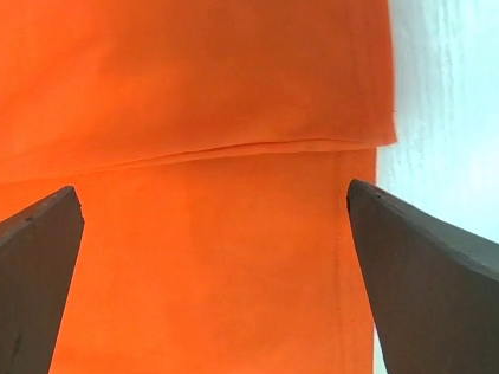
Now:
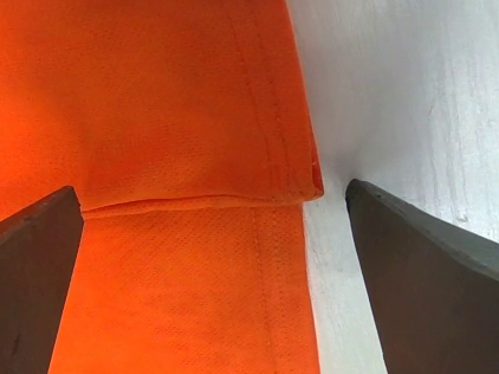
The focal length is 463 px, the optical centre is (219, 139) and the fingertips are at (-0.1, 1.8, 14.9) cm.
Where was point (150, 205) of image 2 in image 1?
[257, 147]
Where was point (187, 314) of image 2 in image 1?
[269, 251]
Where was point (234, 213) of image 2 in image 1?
[323, 156]
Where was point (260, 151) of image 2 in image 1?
[355, 103]
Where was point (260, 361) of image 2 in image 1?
[326, 297]
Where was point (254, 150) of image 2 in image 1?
[350, 102]
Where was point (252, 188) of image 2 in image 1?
[342, 134]
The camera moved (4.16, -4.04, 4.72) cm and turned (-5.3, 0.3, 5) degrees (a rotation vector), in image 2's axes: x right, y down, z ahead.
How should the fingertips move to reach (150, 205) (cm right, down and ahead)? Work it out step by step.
In image 1: (257, 147)
Lens distortion: small
With the camera's turn undone = (257, 147) rotated by (5.3, -0.3, -5) degrees = (253, 101)
Parallax in y = 101 - 205 = -104 px
Pixels from centre = 101 - 139 = -38 px
Depth = (focal length * move down - pixels from centre * move ahead) / parallax = (463 * (-4.04) - (-38) * 4.72) / (-104) = (-1870.52 - (-179.36)) / (-104) = -1691.16 / (-104) = 16.3 cm
Right of the camera = (x - centre x) * depth / focal length = (150 - 219) * 16.3 / 463 = -2.4 cm
Down from the camera = (y - centre y) * depth / focal length = (205 - 139) * 16.3 / 463 = 2.3 cm
Offset = (right, down, depth) - fingertips = (-2.4, 2.3, 16.3) - (-0.1, 1.8, 14.9) = (-2.3, 0.5, 1.4) cm
Between the fingers? maybe
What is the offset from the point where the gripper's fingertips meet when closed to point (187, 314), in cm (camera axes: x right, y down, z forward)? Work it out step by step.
In image 1: (269, 251)
Lens distortion: small
With the camera's turn undone = (269, 251) rotated by (5.3, -0.3, -5) degrees = (273, 202)
Parallax in y = 202 - 314 = -112 px
Pixels from centre = 202 - 139 = 63 px
Depth = (focal length * move down - pixels from centre * move ahead) / parallax = (463 * (-4.04) - 63 * 4.72) / (-112) = (-1870.52 - 297.36) / (-112) = -2167.88 / (-112) = 19.4 cm
Right of the camera = (x - centre x) * depth / focal length = (187 - 219) * 19.4 / 463 = -1.3 cm
Down from the camera = (y - centre y) * depth / focal length = (314 - 139) * 19.4 / 463 = 7.3 cm
Offset = (right, down, depth) - fingertips = (-1.3, 7.3, 19.4) - (-0.1, 1.8, 14.9) = (-1.2, 5.5, 4.5) cm
Between the fingers? no
